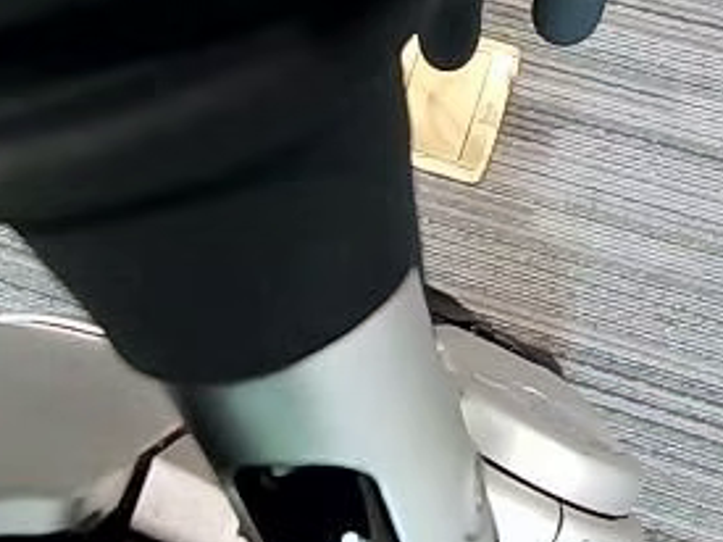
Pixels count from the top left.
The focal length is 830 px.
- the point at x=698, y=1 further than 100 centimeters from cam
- no
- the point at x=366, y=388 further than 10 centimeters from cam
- no
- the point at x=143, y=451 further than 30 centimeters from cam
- no
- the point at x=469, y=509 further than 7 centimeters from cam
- yes
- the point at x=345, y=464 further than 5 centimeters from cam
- yes
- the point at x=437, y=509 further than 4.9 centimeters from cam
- yes
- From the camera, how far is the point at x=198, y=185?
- 5.7 centimeters
